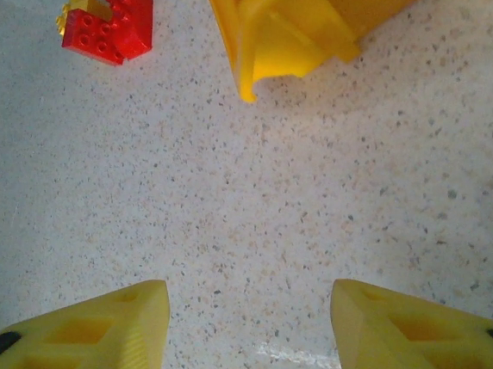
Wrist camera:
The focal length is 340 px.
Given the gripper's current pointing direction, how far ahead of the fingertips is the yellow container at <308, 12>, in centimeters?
7.6 cm

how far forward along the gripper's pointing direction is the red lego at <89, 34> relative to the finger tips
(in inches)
9.3 in

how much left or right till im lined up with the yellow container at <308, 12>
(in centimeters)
2.3 cm right

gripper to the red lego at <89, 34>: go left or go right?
left

